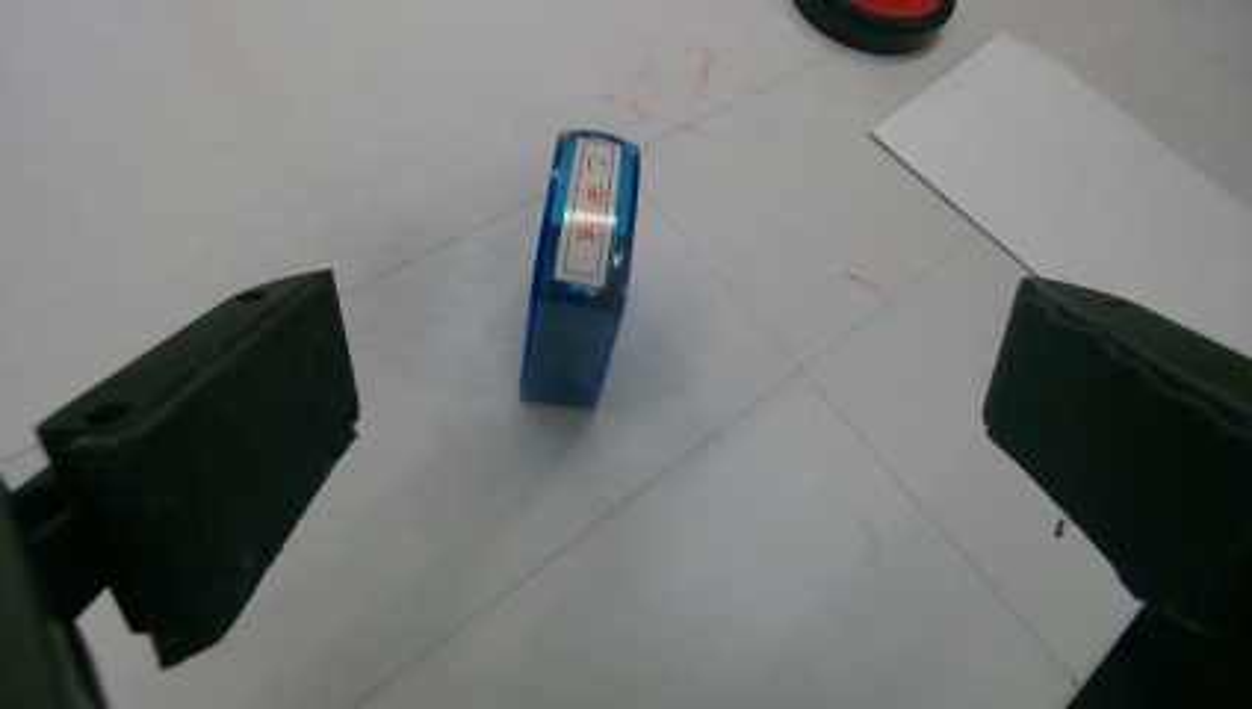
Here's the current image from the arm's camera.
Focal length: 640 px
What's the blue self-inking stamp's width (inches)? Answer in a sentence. Edge to edge, the blue self-inking stamp spans 0.7 in.
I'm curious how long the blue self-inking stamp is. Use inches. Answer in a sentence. The longest side of the blue self-inking stamp is approximately 2.6 in.
